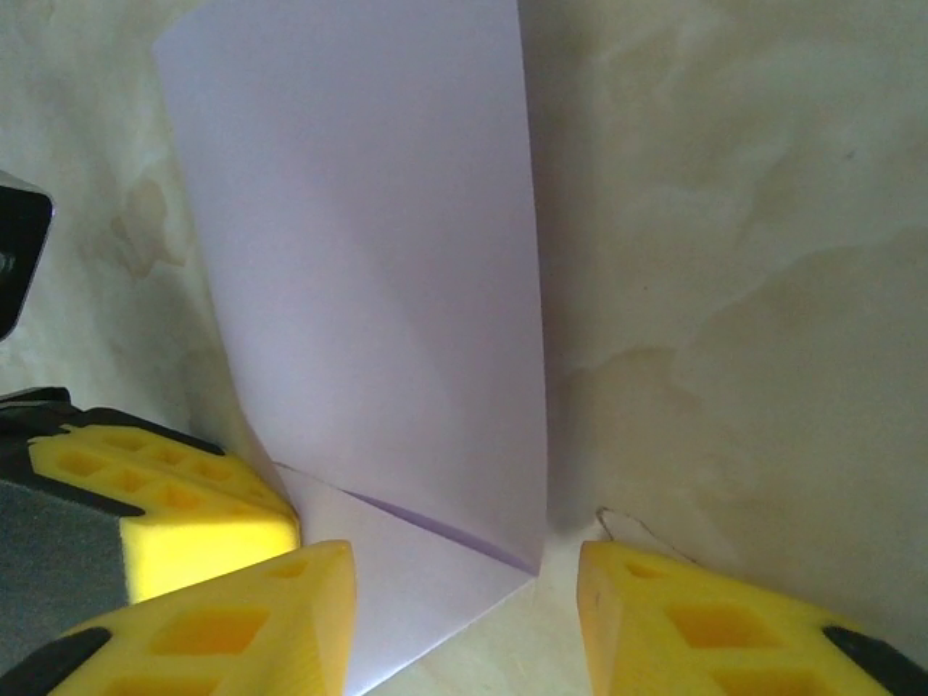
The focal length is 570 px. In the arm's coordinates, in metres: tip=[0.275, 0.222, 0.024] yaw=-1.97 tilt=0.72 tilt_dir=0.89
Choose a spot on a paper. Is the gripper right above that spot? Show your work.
Paper: at (353, 131)
Going straight down, the gripper lands at: (515, 533)
Gap right in the image ≈ -0.036 m
Gap up in the image ≈ 0.070 m
Image right, in the arm's axes = (cos(yaw), sin(yaw)) = (cos(-1.97), sin(-1.97)) = (-0.389, -0.921)
Image up, in the arm's axes = (-sin(yaw), cos(yaw)) = (0.921, -0.389)
Move = gap right * image right + gap up * image up = -0.036 * (-0.389, -0.921) + 0.070 * (0.921, -0.389) = (0.078, 0.006) m
New position = tip + move = (0.275, 0.222) + (0.078, 0.006) = (0.353, 0.228) m
Length of the move = sqrt(0.078^2 + 0.006^2) = 0.078 m
Lined up (within 0.02 m)? 0.078 >= 0.02, so no
